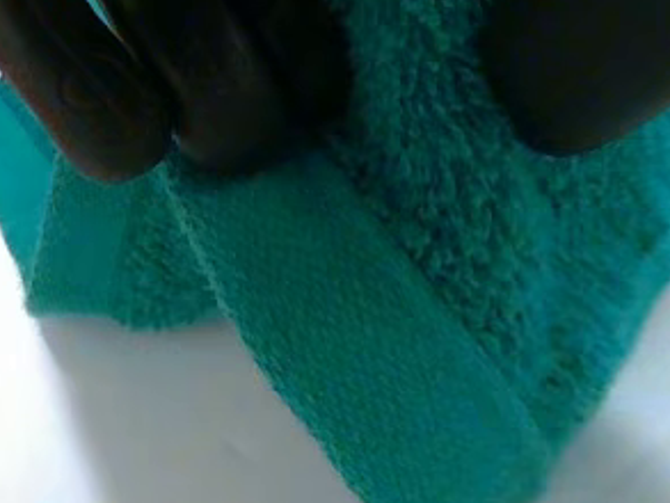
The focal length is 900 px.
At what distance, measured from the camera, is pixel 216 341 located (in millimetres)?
167

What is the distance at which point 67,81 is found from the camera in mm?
108

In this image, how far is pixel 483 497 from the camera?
0.12 m

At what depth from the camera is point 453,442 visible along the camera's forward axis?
114 millimetres

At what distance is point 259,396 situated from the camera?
15.4 centimetres

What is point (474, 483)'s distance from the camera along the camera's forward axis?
0.378 feet

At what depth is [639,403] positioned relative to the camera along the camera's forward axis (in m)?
0.12

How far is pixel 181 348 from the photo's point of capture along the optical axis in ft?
0.56

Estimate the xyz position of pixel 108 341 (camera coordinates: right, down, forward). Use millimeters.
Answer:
(-45, 18, 179)

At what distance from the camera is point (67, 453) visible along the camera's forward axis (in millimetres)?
160
